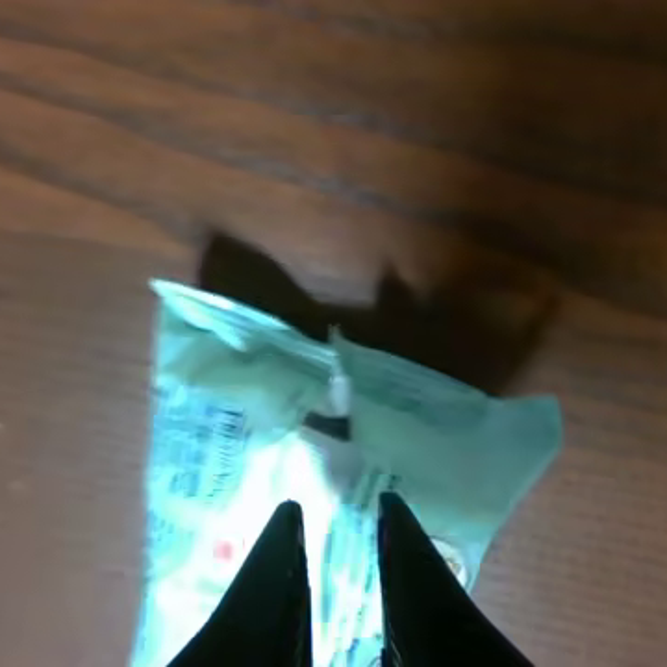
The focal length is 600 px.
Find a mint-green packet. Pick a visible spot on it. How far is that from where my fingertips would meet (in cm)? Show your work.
Where the fingertips would meet: at (325, 551), depth ≈ 9.5 cm
Mint-green packet: at (449, 445), depth ≈ 11.0 cm
Ahead = object depth - fingertip depth = 11.0 - 9.5 = 1.5 cm
Right of the fingertips ≈ 2.3 cm
Down from the fingertips ≈ -1.4 cm
Straight-line distance = √(ahead² + right² + down²) = √(1.5² + 2.3² + (-1.4)²) = 3.1 cm
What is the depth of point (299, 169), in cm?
12.7
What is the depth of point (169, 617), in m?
0.13
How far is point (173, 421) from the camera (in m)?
0.12
